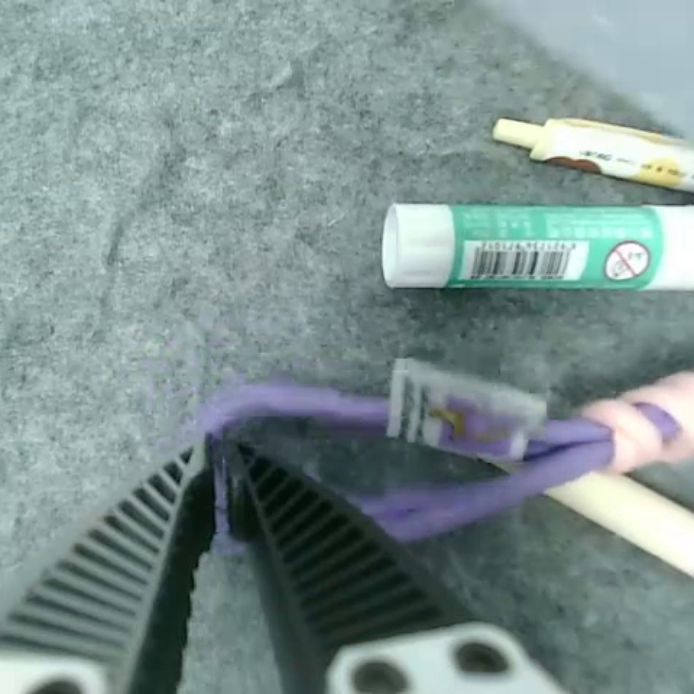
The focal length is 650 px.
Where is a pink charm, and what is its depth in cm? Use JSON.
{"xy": [690, 414], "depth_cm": 13.8}
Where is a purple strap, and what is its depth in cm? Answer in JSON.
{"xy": [297, 414], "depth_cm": 15.5}
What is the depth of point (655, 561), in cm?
14.6
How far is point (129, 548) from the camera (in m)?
0.10
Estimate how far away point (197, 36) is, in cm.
18.7
